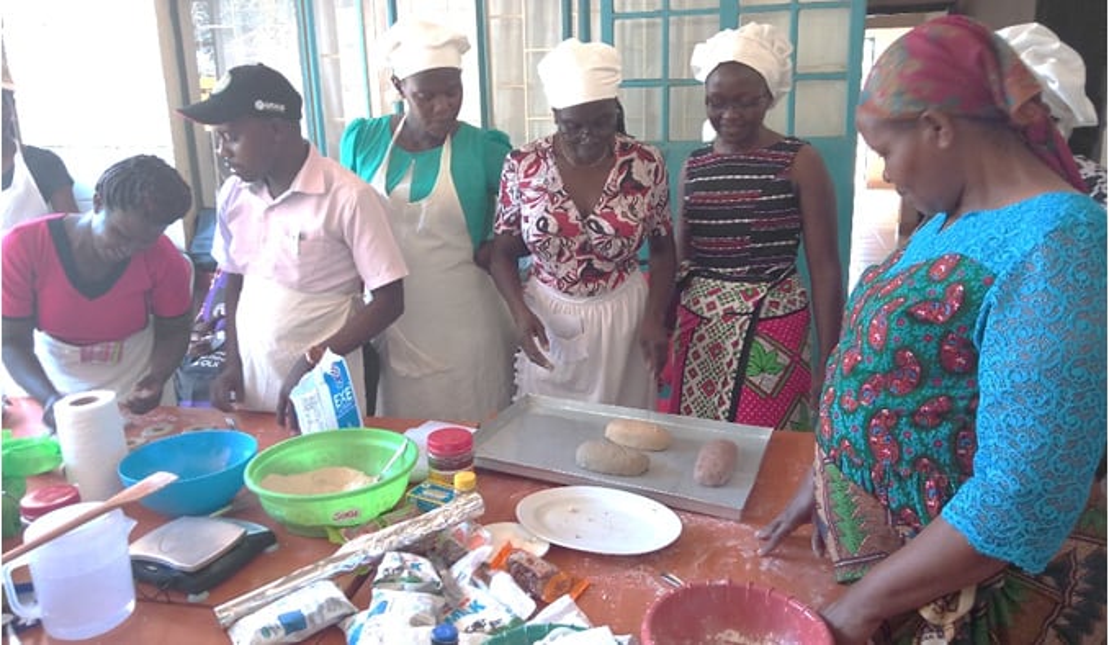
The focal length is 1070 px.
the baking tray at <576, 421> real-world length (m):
0.56
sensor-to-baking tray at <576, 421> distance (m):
2.30
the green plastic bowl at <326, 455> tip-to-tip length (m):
0.30
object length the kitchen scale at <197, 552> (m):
0.24
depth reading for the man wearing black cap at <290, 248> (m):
2.41
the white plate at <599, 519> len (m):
0.29
